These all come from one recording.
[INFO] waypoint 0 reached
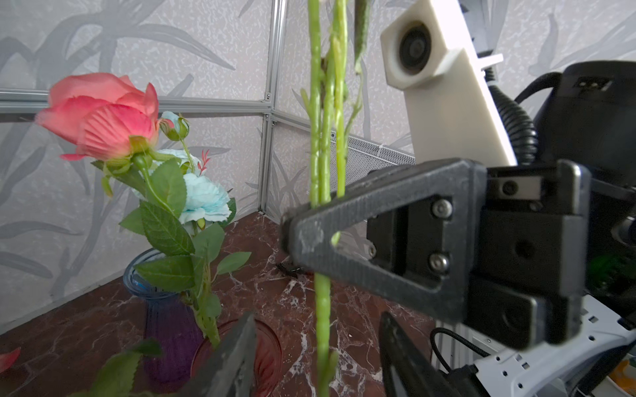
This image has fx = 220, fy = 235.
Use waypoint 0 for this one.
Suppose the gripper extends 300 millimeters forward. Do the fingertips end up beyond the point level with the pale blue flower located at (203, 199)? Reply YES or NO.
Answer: YES
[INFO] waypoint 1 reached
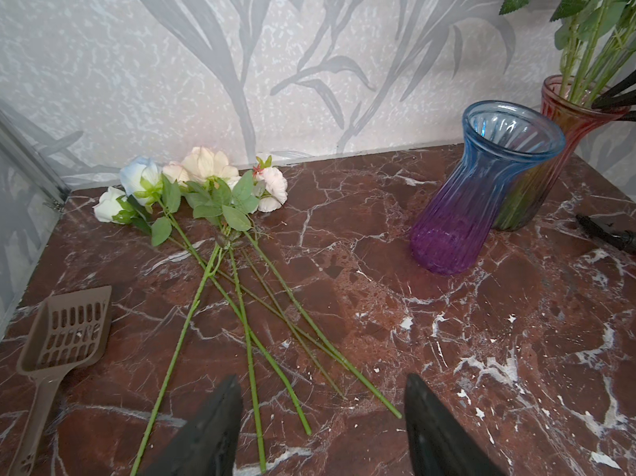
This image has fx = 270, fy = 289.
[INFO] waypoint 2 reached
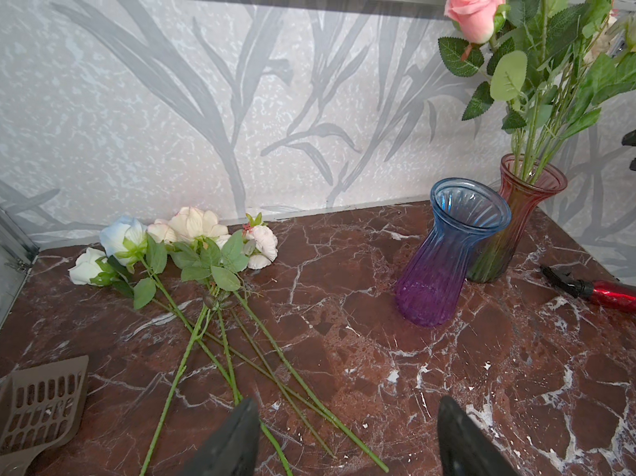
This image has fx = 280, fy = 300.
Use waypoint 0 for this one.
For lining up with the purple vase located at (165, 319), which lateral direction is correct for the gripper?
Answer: Left
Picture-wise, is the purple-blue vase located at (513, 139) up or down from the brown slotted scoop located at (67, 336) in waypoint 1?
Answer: Up
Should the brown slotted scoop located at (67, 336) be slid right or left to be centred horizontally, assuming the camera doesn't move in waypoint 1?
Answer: Right
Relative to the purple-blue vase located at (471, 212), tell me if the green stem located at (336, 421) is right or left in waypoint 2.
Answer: Left
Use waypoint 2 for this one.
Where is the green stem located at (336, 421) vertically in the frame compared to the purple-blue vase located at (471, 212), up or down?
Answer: Down
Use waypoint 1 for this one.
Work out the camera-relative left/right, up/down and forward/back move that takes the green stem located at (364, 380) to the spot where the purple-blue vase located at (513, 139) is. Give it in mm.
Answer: Right by 173 millimeters, up by 277 millimeters, back by 19 millimeters
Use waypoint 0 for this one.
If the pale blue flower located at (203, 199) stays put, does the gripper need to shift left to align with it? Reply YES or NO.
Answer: YES
